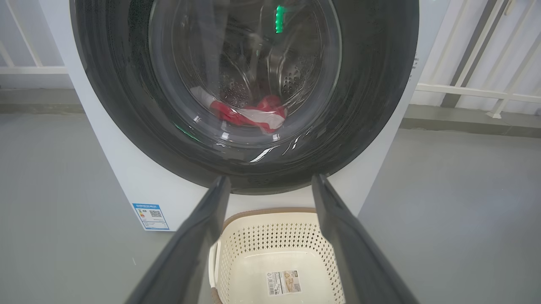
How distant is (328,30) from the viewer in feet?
1.053

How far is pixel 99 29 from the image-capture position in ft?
0.921

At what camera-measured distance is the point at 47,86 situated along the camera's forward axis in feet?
3.432

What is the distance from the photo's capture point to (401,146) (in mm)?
1034

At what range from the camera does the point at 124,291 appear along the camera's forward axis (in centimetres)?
45.7

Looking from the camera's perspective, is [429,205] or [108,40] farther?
[429,205]

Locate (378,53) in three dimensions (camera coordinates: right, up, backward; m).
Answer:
(0.155, 0.135, -0.287)

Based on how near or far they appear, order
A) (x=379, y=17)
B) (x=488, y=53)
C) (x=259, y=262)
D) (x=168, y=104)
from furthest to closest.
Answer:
(x=488, y=53), (x=259, y=262), (x=168, y=104), (x=379, y=17)

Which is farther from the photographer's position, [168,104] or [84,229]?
[84,229]

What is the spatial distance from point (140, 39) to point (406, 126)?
1.314m

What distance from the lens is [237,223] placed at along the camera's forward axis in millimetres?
503

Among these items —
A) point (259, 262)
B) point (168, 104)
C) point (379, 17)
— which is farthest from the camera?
point (259, 262)

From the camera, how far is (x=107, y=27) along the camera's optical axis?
28.4 cm

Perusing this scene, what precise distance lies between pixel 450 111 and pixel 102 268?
1826mm

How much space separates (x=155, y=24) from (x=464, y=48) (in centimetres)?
151.4

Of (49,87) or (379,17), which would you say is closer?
(379,17)

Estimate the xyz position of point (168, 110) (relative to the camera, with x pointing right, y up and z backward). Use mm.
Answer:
(-183, 69, -376)

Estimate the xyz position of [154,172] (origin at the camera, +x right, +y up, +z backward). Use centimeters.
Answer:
(-25.8, -5.3, -46.3)

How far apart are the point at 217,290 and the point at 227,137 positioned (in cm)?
29.3

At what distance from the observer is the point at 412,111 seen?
1.226 meters

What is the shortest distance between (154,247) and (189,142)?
0.364 meters

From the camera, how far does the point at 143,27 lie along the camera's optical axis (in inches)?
12.23

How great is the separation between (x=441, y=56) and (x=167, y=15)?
1.415m
